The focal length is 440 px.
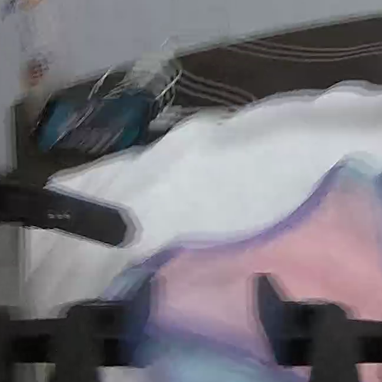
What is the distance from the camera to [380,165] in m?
0.35

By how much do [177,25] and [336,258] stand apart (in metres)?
1.86

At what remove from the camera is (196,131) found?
42.9cm

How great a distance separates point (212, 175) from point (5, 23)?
5.485 feet

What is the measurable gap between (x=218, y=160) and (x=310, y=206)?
0.373 feet

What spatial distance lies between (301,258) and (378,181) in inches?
3.96

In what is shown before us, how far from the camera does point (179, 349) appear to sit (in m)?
0.23

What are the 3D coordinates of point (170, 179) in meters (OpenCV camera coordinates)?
(-0.018, -0.011, 0.389)

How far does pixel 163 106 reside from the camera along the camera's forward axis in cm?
52.9

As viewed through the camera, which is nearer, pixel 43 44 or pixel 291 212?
pixel 291 212

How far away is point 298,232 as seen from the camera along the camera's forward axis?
297 mm

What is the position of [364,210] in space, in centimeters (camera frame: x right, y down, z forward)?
(12.7, 1.5, 30.5)

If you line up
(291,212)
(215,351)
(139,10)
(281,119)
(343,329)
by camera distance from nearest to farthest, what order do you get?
(343,329) < (215,351) < (291,212) < (281,119) < (139,10)

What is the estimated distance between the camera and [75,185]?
394mm

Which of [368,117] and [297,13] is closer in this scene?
[368,117]

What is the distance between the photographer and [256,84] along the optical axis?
1.877ft

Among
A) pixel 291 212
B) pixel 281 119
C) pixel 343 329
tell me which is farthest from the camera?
pixel 281 119

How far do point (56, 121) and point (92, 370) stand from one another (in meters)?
0.45

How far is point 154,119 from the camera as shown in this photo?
0.47 metres

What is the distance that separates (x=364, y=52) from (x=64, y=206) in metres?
0.56

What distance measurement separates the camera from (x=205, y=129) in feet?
1.41

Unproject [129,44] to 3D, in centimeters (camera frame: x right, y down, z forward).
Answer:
(-28.0, -66.3, 190.7)

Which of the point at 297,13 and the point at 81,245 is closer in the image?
the point at 81,245
